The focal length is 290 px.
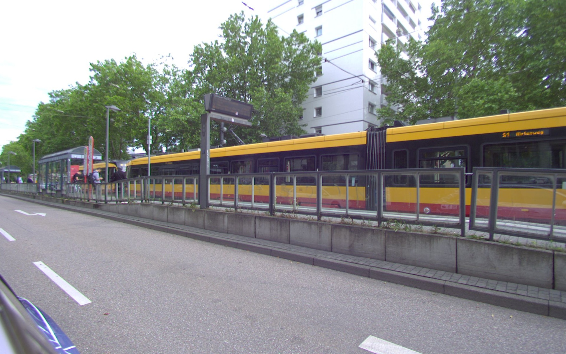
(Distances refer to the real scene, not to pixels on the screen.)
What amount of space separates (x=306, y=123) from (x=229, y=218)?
118 ft

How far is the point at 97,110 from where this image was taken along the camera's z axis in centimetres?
3930

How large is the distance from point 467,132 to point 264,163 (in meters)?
11.2

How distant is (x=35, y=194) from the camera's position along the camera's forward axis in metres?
23.0

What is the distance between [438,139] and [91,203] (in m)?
15.4

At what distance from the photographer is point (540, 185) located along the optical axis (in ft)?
25.7

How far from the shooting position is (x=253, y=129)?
3434 centimetres

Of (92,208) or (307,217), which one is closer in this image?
(307,217)

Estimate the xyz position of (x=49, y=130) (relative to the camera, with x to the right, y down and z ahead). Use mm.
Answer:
(-41790, -8040, 53530)

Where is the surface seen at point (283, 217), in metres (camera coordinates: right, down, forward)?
(0.10, 0.84, 6.13)

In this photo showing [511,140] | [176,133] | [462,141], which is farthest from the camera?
[176,133]

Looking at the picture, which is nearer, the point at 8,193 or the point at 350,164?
the point at 350,164

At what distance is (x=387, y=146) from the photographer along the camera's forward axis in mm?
10835

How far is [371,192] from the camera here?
11100mm

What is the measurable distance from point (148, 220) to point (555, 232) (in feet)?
32.6

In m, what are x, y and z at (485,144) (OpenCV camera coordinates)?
(6.10, -0.91, 8.68)

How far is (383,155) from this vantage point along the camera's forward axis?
1090cm

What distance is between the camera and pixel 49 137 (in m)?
52.8

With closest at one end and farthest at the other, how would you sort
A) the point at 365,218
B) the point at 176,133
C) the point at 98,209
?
the point at 365,218
the point at 98,209
the point at 176,133

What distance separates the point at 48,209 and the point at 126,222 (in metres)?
9.42

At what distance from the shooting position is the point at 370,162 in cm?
1132

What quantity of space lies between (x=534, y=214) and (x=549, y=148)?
3263mm

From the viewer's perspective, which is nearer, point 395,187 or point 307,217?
point 307,217
